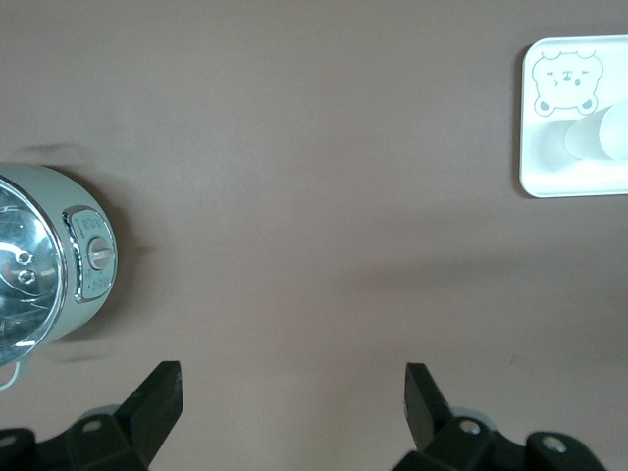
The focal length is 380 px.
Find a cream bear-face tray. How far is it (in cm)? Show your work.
Position in the image: (574, 98)
Endpoints: (574, 37), (574, 195)
Apparent size = 195 - 37 = 158 px
Real size: about 22.2 cm
Depth = focal length * real size / apparent size = 380 * 22.2 / 158 = 53.4 cm
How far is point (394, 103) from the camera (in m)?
0.544
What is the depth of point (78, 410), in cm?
59.1
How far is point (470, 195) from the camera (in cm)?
56.3
